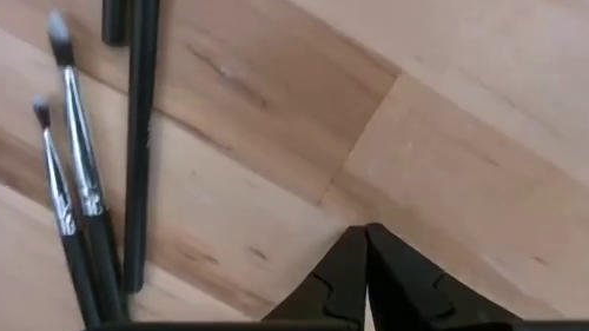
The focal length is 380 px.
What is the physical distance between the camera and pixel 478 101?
0.291 ft

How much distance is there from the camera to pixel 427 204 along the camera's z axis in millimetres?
99

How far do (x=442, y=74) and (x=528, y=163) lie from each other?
3.2 centimetres

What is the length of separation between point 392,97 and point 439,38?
0.056 feet

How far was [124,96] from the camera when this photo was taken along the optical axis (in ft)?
0.343

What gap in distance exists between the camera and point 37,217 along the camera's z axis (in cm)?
12.2

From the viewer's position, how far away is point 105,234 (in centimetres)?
11.6

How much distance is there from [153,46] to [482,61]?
0.079 metres

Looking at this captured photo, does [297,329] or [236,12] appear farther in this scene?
[236,12]

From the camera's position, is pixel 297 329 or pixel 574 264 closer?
pixel 297 329

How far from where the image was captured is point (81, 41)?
102 mm

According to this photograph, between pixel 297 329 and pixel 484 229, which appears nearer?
pixel 297 329

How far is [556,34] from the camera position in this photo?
81 mm

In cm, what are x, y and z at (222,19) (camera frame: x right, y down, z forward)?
(-1.7, -3.5, 9.4)

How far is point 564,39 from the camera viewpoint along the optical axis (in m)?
0.081

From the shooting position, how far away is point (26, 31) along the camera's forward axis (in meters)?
0.104

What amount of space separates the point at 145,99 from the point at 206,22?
2.5 centimetres

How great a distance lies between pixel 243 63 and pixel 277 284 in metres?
0.065

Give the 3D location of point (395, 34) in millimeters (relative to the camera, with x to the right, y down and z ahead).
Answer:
(24, -31, 88)

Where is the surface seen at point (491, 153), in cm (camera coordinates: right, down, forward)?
(5.0, -0.3, 9.2)

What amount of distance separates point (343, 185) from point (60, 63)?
79 mm
